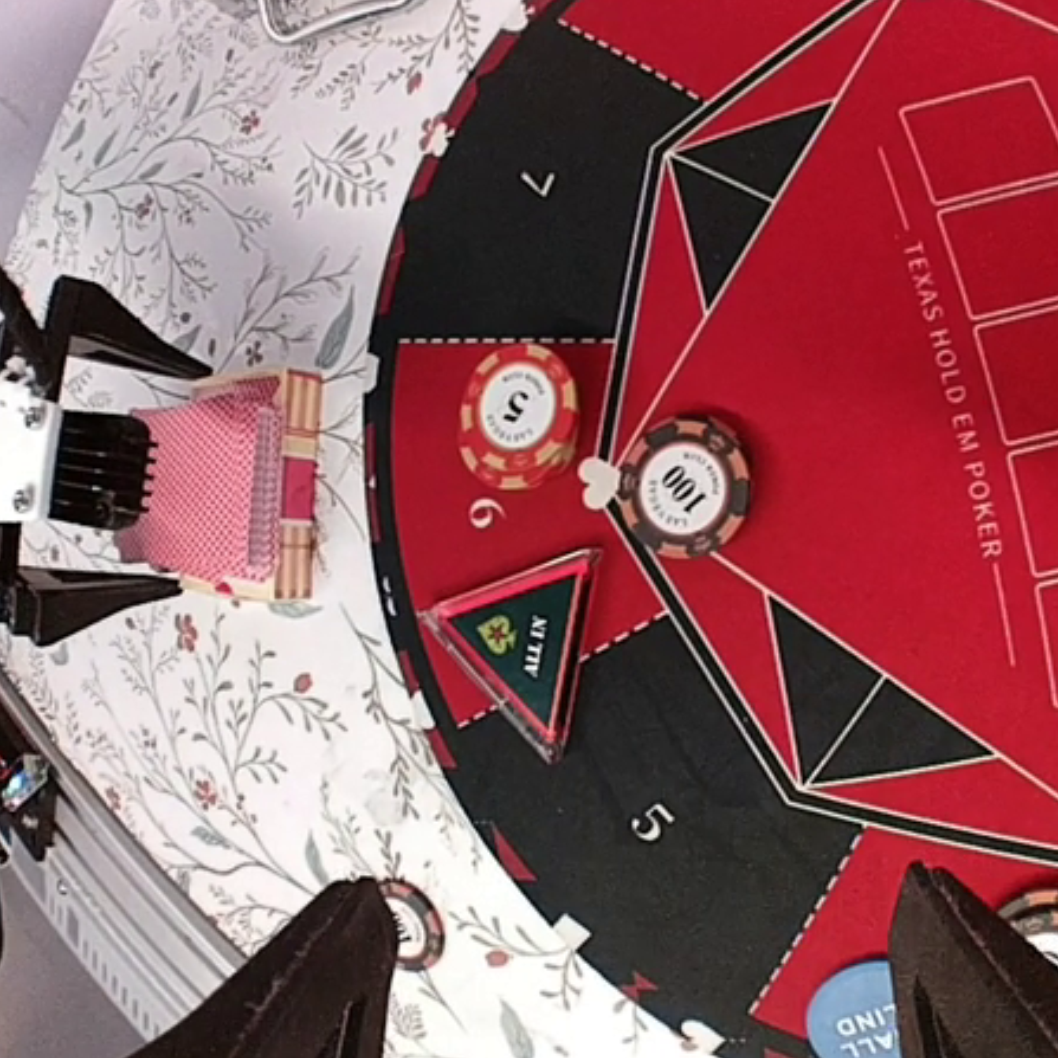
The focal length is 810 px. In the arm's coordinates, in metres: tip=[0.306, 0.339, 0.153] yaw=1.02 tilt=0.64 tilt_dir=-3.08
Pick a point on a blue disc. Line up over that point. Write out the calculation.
Blue disc: pixel (850, 1011)
Spot straight below the gripper: (829, 721)
Error right in the image ≈ 0.010 m
Error up in the image ≈ -0.095 m
Image right, in the arm's axes = (cos(yaw), sin(yaw)) = (cos(1.02), sin(1.02)) = (0.523, 0.852)
Image up, in the arm's axes = (-sin(yaw), cos(yaw)) = (-0.852, 0.523)
Move = error right × image right + error up × image up = 0.010 × (0.523, 0.852) + (-0.095) × (-0.852, 0.523) = (0.086, -0.041) m
Target = tip + move = (0.306, 0.339) + (0.086, -0.041) = (0.392, 0.298) m
Length of the move = √(0.086² + (-0.041)²) = 0.095 m
Lined up to begin with (within 0.02 m)? 0.095 ≥ 0.02, so no
